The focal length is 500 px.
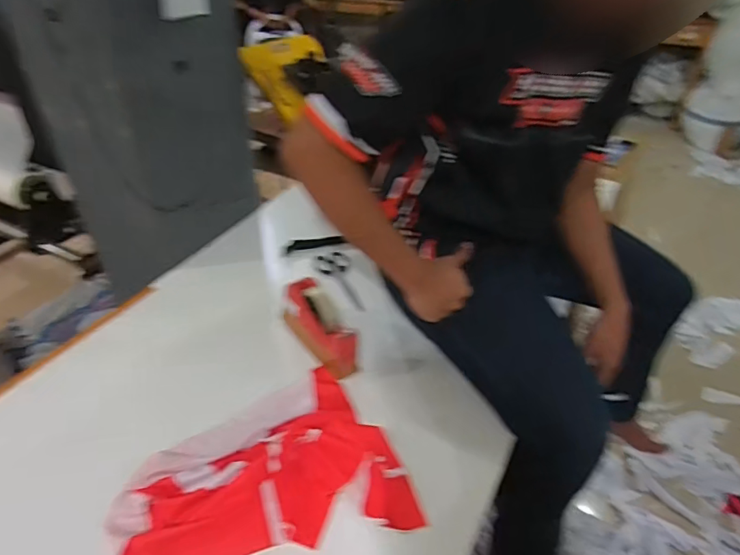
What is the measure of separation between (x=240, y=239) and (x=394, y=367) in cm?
50.2

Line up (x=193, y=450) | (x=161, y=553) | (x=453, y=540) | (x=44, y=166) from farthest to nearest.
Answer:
(x=44, y=166), (x=193, y=450), (x=453, y=540), (x=161, y=553)

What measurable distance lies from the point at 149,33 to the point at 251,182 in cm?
43.4

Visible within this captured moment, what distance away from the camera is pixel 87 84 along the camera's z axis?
2.976 ft

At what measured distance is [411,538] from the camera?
2.277ft

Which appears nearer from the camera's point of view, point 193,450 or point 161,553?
point 161,553

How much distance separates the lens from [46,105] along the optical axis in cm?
106.5

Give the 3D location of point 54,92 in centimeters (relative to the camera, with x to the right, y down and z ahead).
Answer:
(-65.5, -38.3, 100.4)

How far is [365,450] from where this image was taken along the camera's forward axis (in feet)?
2.543

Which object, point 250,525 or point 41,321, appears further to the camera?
point 41,321

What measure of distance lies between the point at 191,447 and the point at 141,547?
166 mm

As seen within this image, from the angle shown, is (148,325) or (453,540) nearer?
(453,540)

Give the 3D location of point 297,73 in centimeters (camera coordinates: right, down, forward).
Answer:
(-26.4, -73.9, 180.7)

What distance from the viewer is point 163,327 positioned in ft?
3.370

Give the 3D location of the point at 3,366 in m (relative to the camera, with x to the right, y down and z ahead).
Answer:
(-1.134, 0.277, 1.490)

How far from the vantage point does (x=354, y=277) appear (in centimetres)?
113.4

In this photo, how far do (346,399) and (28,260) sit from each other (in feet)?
7.454

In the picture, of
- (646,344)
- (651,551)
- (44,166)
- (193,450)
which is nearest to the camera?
(193,450)

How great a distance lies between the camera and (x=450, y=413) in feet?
2.821

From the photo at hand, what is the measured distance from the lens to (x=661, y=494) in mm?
1642

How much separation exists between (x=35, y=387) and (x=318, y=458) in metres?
0.563

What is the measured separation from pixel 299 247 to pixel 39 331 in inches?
41.11

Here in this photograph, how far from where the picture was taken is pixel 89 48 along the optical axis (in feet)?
2.836
